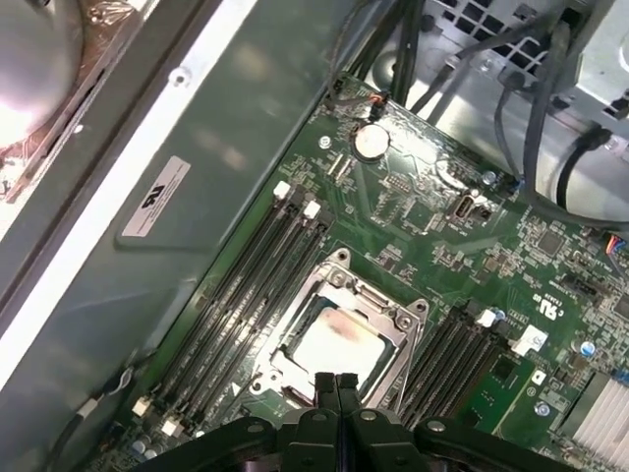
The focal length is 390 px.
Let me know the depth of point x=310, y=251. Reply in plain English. Point x=310, y=251 sits about 0.232 m away.
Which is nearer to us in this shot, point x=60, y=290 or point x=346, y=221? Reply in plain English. Point x=60, y=290 sits closer.
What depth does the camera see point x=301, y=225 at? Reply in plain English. The depth is 0.232 m.
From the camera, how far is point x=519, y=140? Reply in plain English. 0.248 m.
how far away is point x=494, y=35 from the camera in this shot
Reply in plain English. It's roughly 0.229 m from the lens.
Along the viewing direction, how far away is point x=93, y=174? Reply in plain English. About 0.088 m.
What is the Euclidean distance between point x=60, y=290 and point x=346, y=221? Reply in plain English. It comes to 0.168 m.
